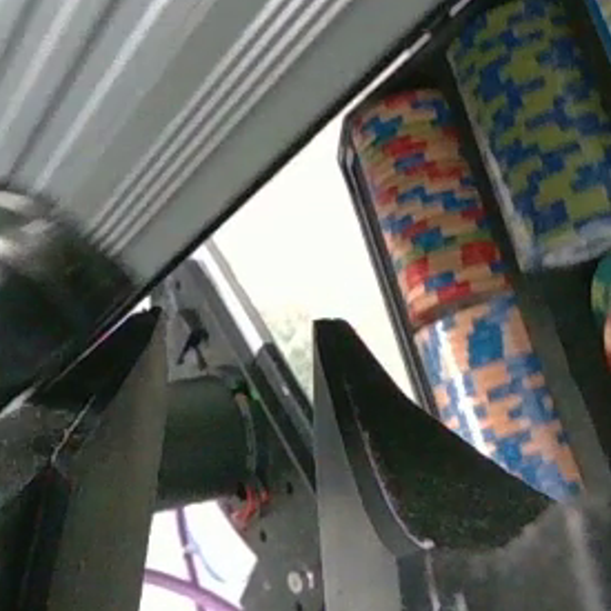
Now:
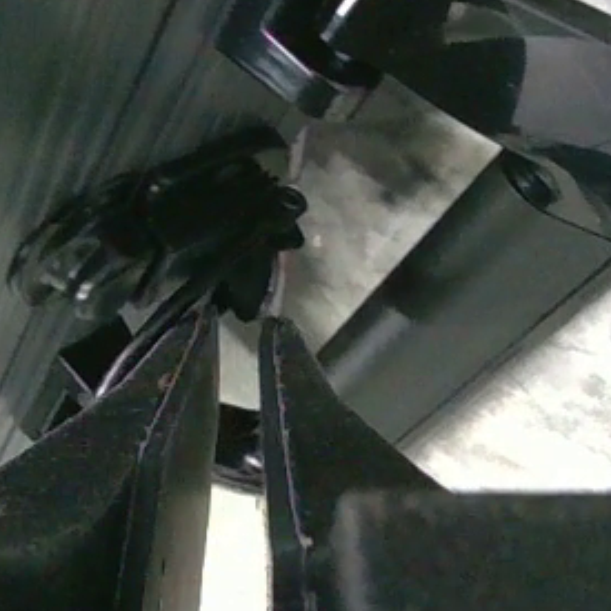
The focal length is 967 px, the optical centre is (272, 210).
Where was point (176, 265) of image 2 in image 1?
moved
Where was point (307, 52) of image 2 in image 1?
moved
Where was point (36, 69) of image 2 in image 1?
moved
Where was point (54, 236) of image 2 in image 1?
moved
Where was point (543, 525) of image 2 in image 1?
on the gripper
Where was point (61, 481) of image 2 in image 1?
on the gripper
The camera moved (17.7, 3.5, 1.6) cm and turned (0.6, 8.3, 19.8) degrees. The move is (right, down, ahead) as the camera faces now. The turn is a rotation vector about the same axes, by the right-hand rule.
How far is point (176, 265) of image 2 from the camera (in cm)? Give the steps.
In image 1: it moved, so can't triangulate
Depth ~ 15.4 cm
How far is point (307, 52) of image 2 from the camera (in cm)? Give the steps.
In image 1: it moved, so can't triangulate
Depth ~ 12.3 cm
